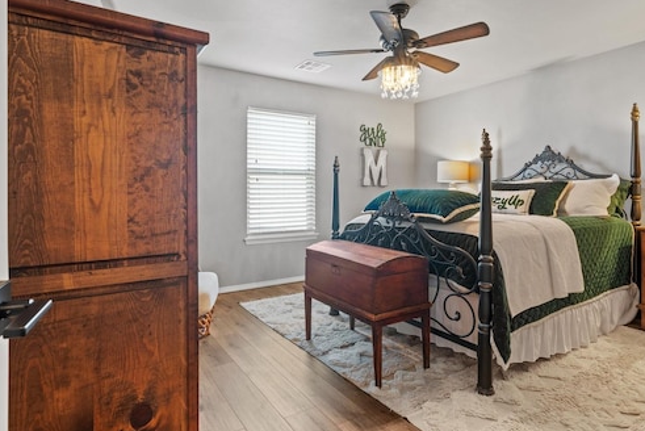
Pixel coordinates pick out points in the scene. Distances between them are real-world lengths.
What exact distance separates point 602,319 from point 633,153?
157 cm

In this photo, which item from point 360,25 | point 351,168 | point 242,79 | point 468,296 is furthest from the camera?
point 351,168

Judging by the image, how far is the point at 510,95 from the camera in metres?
4.47

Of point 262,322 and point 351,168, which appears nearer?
point 262,322

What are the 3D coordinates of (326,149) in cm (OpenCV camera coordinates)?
(7, -90, 504)

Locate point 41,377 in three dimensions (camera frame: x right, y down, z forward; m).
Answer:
(-0.64, 0.37, 0.94)

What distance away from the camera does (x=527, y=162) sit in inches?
171

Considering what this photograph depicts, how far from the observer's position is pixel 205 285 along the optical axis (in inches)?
119

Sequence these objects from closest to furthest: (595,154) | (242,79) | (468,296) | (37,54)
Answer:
(37,54), (468,296), (595,154), (242,79)

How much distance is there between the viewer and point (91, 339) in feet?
3.23

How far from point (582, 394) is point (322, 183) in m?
3.55

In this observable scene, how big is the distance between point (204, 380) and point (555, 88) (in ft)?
14.4

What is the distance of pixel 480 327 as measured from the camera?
2143mm

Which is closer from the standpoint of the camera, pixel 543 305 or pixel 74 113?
pixel 74 113

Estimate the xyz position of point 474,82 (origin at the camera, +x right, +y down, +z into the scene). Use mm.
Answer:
(1955, -1707, 4655)

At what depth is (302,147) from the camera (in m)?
4.86

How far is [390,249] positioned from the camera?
2.84 metres

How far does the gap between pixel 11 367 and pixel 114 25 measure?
0.83m

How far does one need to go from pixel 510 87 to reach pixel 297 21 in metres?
2.92

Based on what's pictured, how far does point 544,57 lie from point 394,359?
336 centimetres

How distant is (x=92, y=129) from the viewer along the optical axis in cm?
95

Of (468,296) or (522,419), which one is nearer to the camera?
(522,419)

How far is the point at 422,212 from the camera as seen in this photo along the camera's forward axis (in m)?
2.69
